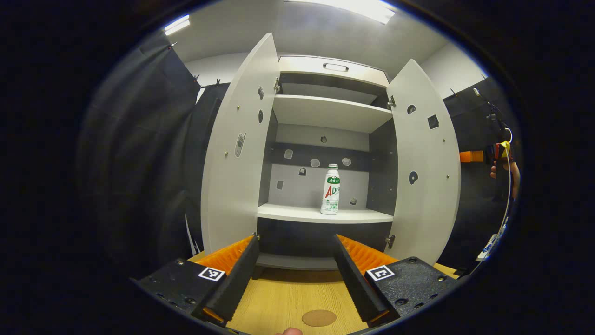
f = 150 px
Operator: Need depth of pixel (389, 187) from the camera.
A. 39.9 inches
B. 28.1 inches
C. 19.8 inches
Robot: C.
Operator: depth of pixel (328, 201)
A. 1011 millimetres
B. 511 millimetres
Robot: B.
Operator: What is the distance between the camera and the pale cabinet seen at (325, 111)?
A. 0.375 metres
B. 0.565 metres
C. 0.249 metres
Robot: B.
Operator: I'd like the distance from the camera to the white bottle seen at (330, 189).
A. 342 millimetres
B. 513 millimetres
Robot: B.
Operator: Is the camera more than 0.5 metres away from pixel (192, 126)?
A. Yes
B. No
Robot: A.
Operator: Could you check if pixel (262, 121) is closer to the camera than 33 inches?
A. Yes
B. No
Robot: A.
